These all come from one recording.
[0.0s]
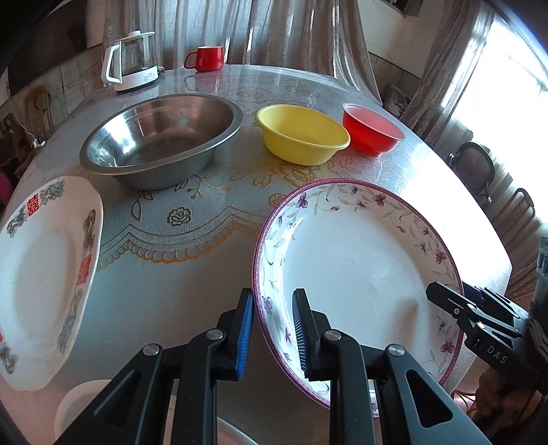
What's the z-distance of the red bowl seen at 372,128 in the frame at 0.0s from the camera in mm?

approx. 240 mm

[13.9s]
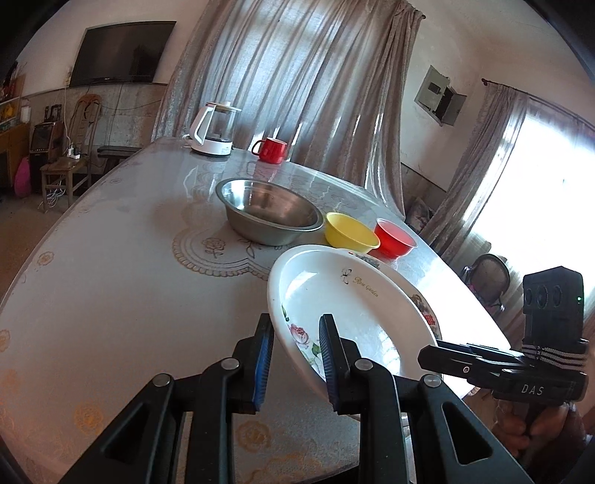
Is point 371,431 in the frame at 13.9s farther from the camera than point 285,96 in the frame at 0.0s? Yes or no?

no

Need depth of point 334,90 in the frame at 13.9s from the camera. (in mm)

approx. 1547 mm

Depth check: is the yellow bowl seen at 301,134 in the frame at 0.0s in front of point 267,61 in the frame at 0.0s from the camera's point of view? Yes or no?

yes

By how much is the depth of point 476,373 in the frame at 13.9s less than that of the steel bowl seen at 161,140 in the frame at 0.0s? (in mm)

104 mm

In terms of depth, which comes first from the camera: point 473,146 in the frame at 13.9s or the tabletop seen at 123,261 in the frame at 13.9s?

the tabletop seen at 123,261 in the frame at 13.9s

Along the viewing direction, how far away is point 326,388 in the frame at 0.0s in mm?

approx. 98 mm

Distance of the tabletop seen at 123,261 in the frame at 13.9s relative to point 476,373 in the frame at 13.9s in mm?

approx. 345 mm

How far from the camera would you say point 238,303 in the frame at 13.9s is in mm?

approx. 233 mm

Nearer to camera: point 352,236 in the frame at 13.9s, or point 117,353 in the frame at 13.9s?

point 117,353 in the frame at 13.9s

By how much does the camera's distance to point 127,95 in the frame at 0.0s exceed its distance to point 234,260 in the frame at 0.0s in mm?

approx. 183 mm

